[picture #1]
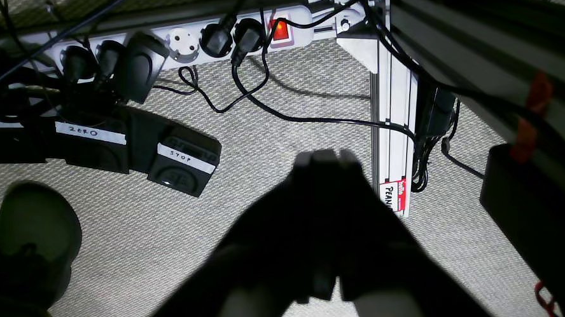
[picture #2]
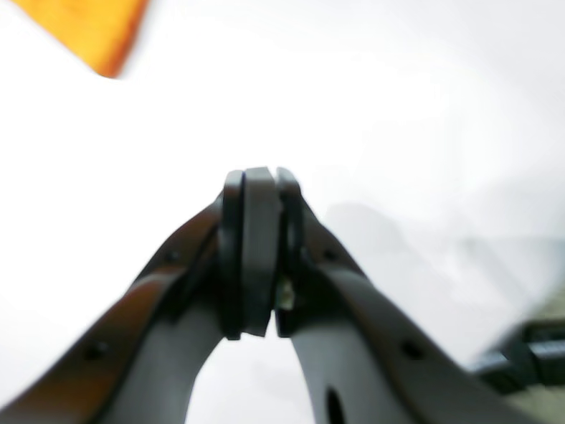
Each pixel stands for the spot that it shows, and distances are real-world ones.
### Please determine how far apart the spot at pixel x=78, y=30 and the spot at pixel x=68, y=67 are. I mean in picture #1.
approximately 4.1cm

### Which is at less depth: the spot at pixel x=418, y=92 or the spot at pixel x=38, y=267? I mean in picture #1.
the spot at pixel x=418, y=92

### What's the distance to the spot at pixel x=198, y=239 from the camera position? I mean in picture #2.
approximately 9.0cm

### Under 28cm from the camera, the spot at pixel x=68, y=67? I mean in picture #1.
nope

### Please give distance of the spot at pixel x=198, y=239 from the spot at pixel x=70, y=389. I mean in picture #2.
approximately 4.3cm

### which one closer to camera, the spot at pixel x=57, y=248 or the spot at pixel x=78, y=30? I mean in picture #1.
the spot at pixel x=78, y=30

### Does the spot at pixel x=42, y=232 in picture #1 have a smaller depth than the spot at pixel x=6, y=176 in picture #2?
nope

